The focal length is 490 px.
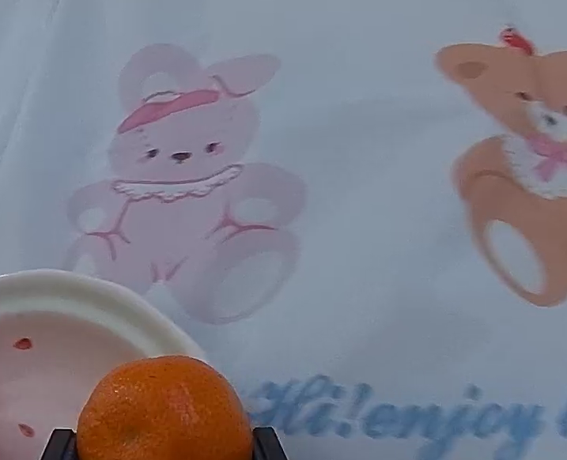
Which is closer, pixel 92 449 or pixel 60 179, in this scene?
pixel 92 449

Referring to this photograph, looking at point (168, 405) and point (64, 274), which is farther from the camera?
point (64, 274)

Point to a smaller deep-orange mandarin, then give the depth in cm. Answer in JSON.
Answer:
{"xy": [165, 442], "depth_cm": 9.1}

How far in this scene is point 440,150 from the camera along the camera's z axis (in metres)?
0.19

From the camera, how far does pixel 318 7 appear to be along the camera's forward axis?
0.25 metres

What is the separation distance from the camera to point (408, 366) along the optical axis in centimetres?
14.7

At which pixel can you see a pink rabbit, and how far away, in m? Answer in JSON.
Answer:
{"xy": [183, 165], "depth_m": 0.213}

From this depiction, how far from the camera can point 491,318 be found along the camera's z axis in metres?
0.15

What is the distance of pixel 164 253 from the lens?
0.19 metres

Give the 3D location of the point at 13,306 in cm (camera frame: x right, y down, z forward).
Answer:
(-10.9, 2.9, 17.4)

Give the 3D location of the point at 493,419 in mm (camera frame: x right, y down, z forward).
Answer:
(67, 53, 133)

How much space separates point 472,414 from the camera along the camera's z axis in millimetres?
135

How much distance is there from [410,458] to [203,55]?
0.699 feet

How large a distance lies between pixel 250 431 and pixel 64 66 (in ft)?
0.81

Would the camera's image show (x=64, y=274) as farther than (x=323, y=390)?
Yes

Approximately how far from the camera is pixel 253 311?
170 mm

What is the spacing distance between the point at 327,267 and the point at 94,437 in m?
0.10

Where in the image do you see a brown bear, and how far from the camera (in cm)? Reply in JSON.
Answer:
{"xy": [563, 173], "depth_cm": 17.2}

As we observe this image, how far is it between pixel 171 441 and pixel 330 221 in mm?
109

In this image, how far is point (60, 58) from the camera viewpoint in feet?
0.88
